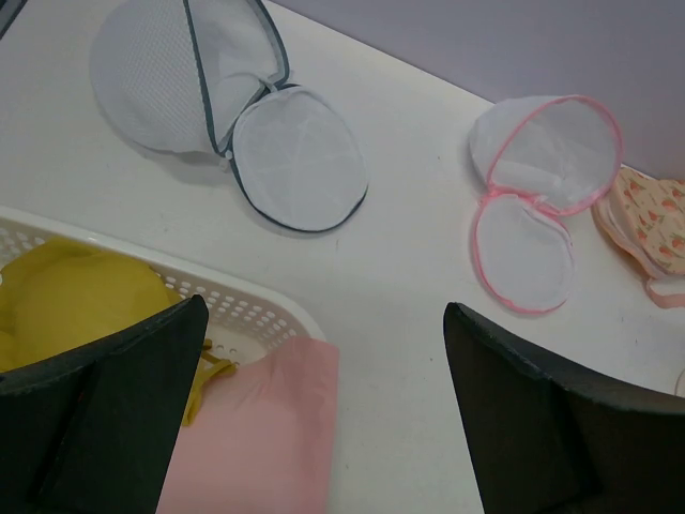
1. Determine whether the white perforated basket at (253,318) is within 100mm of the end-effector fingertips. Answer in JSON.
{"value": false}
